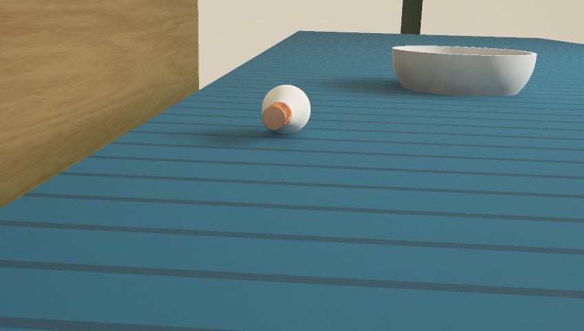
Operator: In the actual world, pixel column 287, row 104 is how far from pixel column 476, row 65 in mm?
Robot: 219 mm
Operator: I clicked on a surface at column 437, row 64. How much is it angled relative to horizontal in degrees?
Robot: 83°
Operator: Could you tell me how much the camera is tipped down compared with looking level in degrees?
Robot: 14°
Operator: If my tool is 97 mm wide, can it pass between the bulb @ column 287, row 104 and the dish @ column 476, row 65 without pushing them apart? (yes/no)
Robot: yes
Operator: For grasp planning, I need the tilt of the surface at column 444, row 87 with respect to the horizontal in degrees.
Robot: 58°
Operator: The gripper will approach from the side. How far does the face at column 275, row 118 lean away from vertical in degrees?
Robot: 0°
